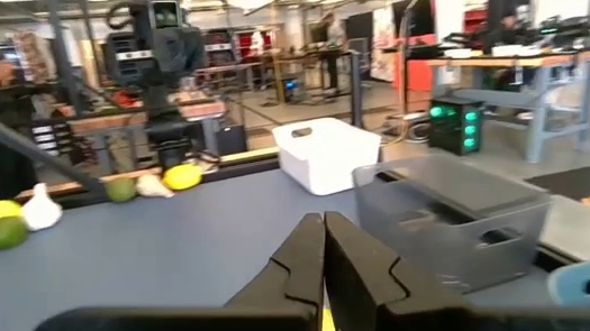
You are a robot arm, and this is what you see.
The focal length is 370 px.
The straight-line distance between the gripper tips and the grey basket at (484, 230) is 29 cm.
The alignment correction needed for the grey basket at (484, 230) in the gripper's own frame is 18 cm to the right and 11 cm down.
